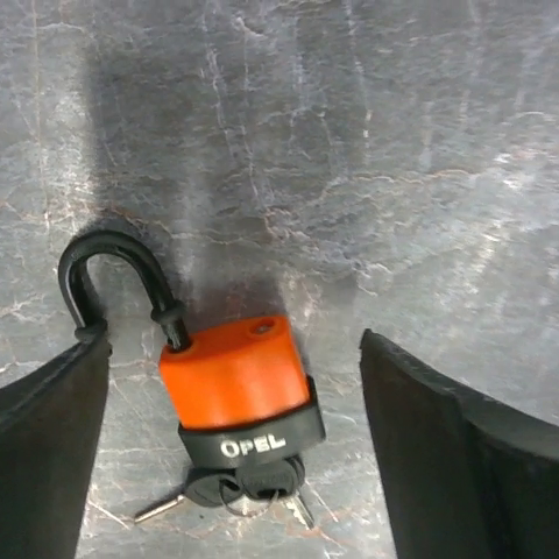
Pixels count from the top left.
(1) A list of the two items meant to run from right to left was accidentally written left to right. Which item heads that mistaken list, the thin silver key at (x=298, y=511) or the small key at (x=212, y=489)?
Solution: the small key
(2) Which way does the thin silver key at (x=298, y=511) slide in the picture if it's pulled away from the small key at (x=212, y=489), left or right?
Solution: right
